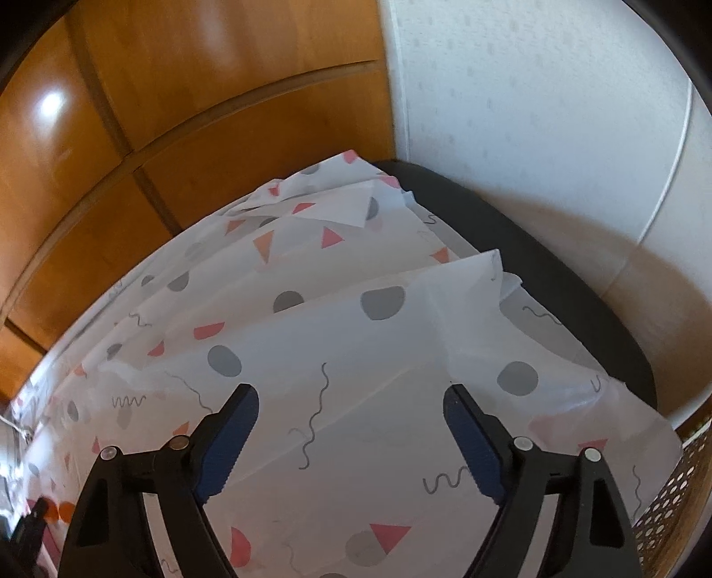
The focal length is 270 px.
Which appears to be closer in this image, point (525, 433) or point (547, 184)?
point (525, 433)

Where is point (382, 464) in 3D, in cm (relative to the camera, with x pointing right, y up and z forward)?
(2.3, -10.8, 16.9)

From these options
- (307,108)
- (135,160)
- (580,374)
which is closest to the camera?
(580,374)

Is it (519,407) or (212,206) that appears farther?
(212,206)

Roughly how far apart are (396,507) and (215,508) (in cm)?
14.4

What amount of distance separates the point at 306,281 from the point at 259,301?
0.052 meters

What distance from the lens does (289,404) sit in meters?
0.200

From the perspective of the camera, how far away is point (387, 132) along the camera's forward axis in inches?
15.50

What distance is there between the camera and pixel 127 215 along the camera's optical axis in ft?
0.864

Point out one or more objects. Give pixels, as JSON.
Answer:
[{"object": "white wall", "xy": [556, 133]}, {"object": "perforated basket", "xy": [668, 503]}]

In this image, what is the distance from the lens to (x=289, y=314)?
196 millimetres

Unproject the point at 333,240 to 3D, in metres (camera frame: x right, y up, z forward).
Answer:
(-0.017, 0.073, 0.281)

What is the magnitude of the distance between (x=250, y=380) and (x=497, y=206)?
1.180 ft

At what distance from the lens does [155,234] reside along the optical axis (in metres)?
0.308

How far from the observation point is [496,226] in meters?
0.284

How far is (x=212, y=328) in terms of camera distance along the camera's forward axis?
9.89 inches

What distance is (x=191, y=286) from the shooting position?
257 mm

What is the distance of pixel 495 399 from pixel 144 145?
0.452 meters
